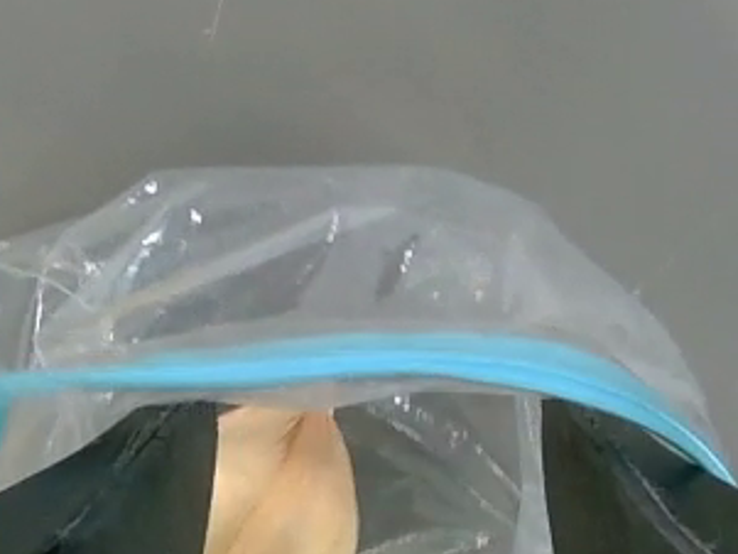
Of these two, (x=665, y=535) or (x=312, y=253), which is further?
(x=312, y=253)

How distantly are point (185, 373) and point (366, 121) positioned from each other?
103mm

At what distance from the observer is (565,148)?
232mm

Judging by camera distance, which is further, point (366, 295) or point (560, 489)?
point (366, 295)

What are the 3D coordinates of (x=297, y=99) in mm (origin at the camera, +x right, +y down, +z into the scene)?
(-17, -42, 225)

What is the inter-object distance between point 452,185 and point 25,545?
16.0 cm

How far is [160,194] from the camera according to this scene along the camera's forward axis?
217 millimetres

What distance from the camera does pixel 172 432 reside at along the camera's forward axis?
0.394 ft

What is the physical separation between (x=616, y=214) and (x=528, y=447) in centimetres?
6.0

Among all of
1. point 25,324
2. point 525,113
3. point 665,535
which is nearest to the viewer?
point 665,535

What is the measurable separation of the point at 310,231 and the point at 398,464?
5.7 cm

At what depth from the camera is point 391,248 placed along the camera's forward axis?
0.221 m

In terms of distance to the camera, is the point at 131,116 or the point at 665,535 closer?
the point at 665,535

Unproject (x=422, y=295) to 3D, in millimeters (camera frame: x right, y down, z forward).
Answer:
(12, 4, 220)

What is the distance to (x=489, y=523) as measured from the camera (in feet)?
0.719

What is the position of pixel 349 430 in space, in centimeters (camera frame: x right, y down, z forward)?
(-0.4, 3.5, 21.8)

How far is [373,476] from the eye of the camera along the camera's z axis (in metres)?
0.217

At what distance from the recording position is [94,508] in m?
0.092

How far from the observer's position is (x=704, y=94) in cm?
23.9

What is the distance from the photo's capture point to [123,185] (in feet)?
0.713

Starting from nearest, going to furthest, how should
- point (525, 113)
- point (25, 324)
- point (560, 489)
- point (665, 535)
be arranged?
1. point (665, 535)
2. point (560, 489)
3. point (25, 324)
4. point (525, 113)

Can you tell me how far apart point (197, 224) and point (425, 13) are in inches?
2.95

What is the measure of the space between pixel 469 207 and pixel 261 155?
0.050 metres
